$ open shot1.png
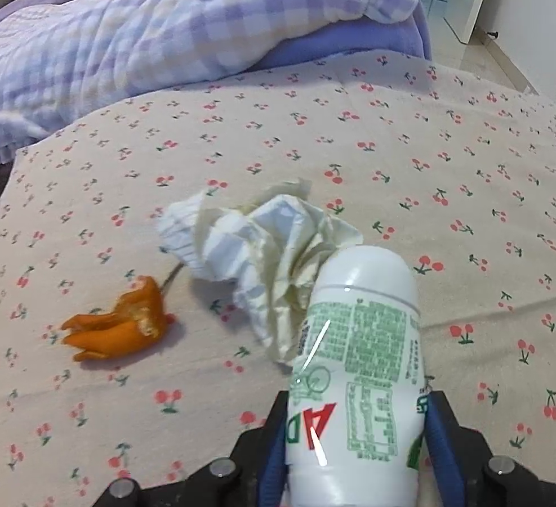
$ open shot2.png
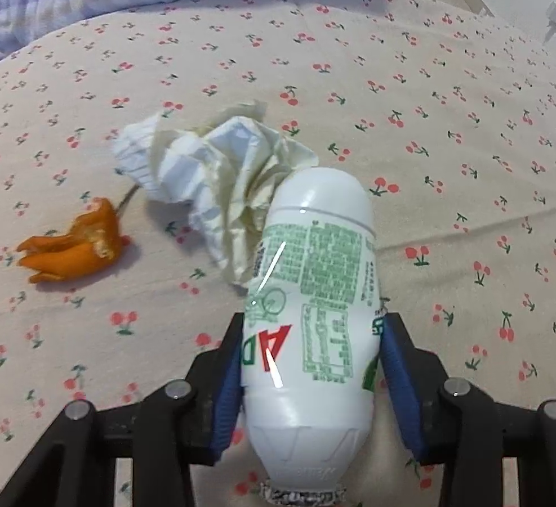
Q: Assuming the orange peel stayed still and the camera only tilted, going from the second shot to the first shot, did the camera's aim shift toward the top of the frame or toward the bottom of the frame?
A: Toward the top of the frame
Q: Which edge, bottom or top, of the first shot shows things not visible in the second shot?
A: Top
